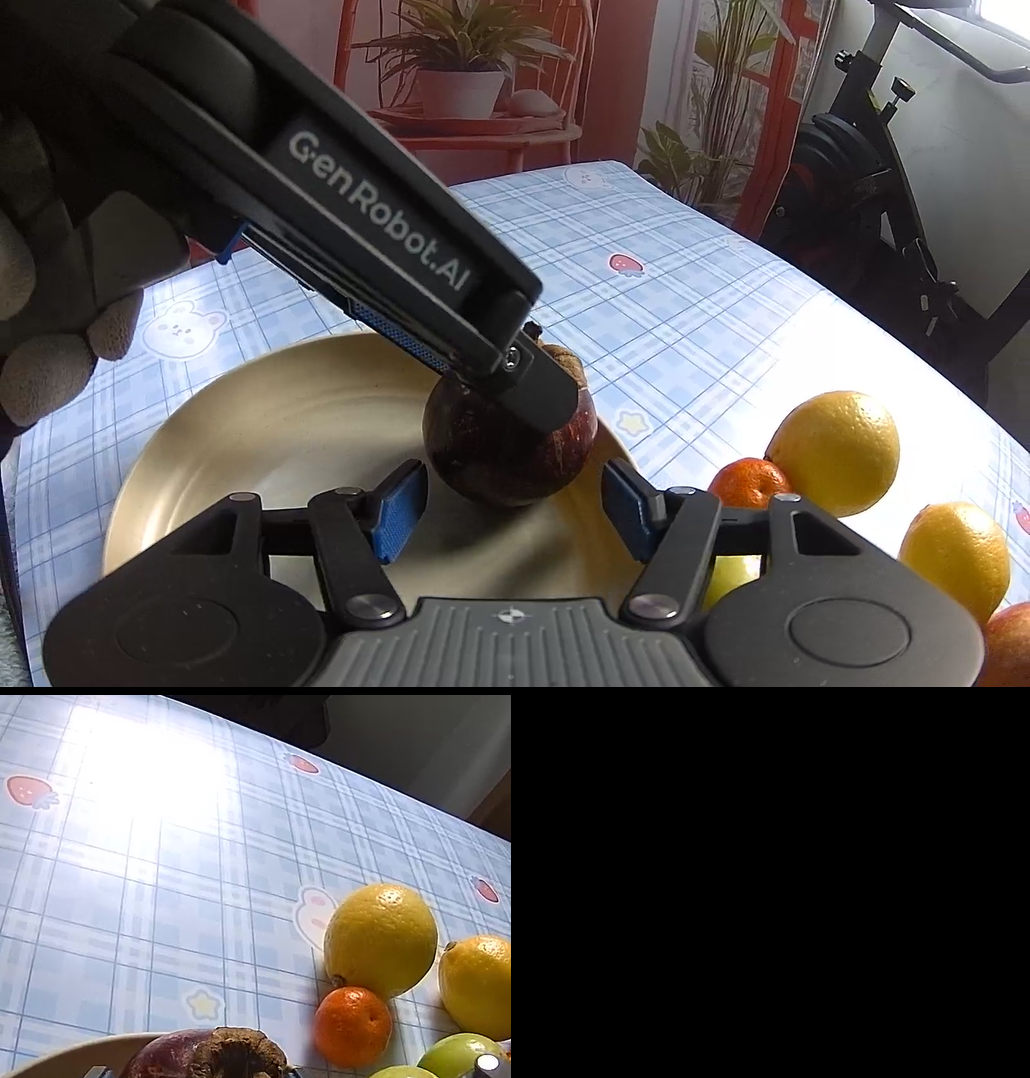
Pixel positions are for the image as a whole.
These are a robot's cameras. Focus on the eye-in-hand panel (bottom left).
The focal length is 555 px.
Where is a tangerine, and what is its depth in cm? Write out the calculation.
Pixel: (353, 1026)
Edge pixels: (352, 986), (352, 1068)
Apparent size = 1068 - 986 = 82 px
Physical size ≈ 3.6 cm
Depth = focal length · physical size / apparent size = 555 · 3.6 / 82 = 24.4 cm
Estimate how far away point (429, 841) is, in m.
0.41
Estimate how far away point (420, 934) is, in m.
0.24
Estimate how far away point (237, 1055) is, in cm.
14.6
